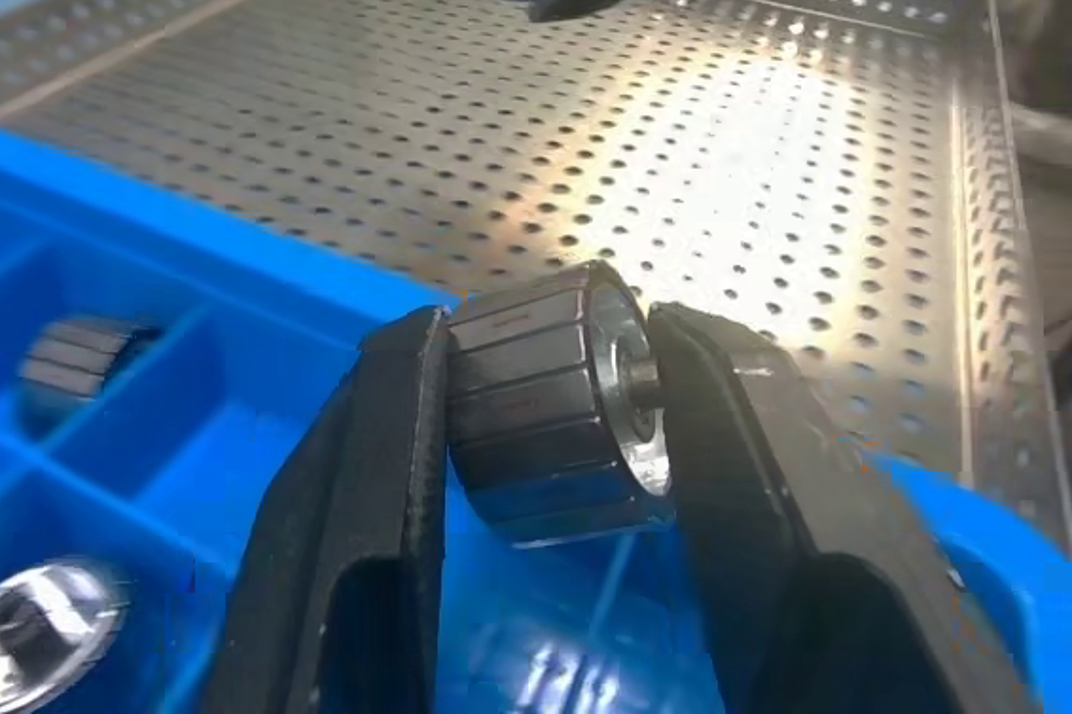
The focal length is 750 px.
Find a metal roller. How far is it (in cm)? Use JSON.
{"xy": [553, 391], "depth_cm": 8.8}
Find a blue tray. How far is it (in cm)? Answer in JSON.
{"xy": [78, 222], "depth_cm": 18.9}
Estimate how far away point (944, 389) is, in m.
0.229
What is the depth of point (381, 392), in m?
0.075
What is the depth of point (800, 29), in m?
0.435
